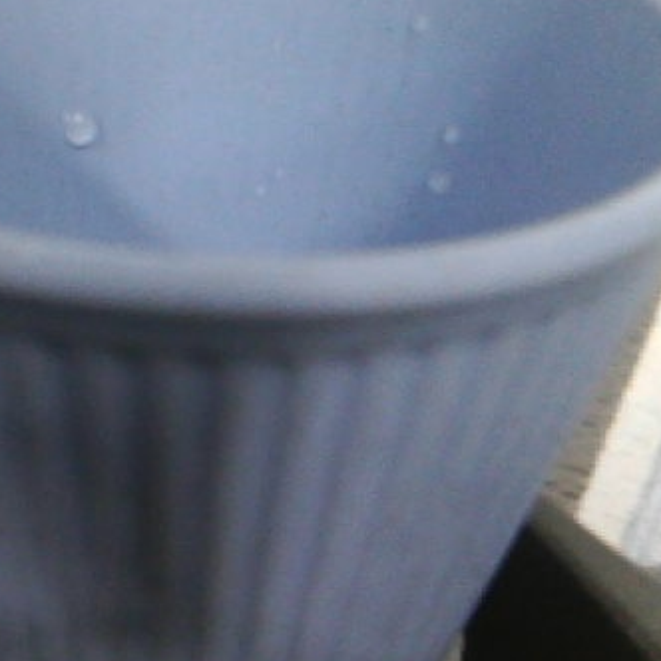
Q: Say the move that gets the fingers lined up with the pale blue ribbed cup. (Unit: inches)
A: Roughly 0.0 inches to the right and 1.5 inches up.
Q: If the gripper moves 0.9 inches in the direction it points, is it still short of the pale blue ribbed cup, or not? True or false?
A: False.
